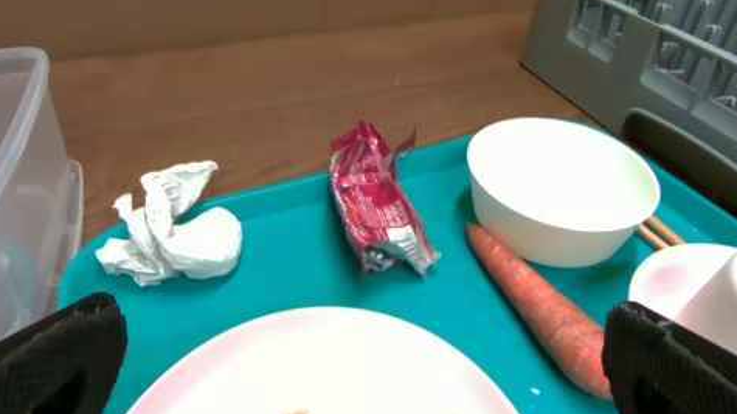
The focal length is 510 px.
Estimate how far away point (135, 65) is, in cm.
54.4
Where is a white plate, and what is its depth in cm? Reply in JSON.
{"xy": [339, 363], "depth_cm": 25.0}
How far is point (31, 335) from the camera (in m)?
0.07
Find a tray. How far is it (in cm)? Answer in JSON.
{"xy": [297, 272], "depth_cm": 31.1}
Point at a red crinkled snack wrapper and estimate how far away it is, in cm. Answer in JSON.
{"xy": [380, 242], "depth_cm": 29.2}
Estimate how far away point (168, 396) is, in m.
0.23
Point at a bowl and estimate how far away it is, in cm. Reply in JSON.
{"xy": [567, 189], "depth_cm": 35.5}
